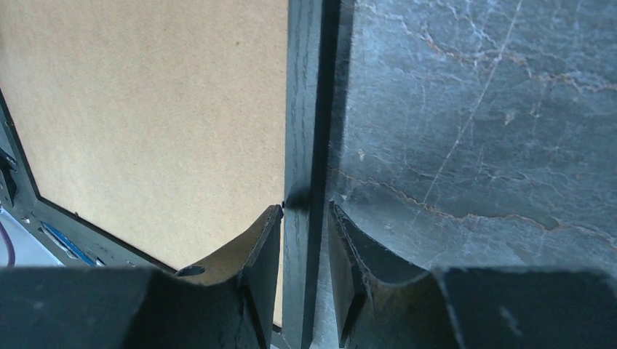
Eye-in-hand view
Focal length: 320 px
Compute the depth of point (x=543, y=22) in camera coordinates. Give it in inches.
3.7
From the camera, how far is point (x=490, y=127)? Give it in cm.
11.2
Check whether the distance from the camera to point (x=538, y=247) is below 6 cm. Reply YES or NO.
NO
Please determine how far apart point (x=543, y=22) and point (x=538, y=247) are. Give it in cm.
7.9
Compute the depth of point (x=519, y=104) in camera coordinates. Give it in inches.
4.1
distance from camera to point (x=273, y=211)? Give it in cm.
13.2
